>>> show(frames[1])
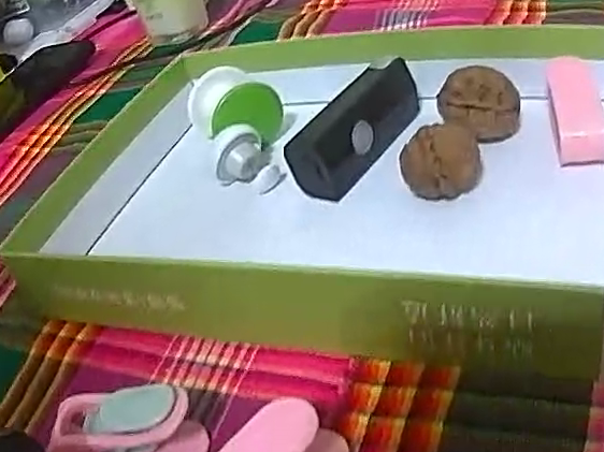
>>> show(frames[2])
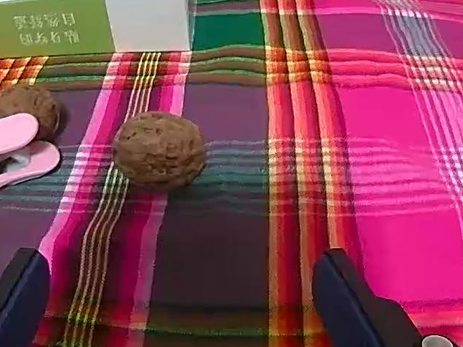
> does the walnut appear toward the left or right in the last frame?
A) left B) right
A
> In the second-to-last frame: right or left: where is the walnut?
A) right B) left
A
